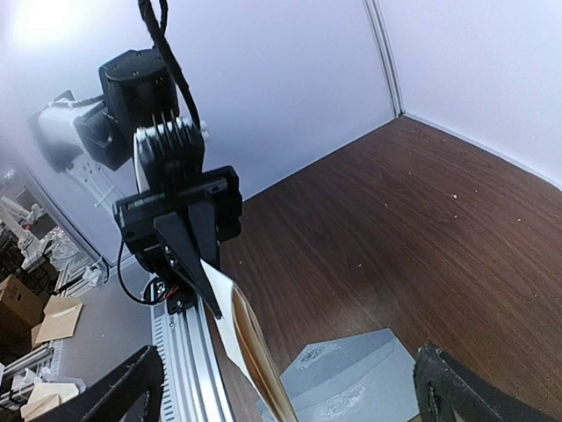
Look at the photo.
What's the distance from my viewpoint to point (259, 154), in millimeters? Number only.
782
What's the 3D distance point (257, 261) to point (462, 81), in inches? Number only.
24.4
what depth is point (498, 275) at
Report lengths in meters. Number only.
0.365
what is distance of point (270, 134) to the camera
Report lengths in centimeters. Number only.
76.7
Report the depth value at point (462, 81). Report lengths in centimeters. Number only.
56.8
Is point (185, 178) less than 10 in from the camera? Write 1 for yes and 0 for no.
1
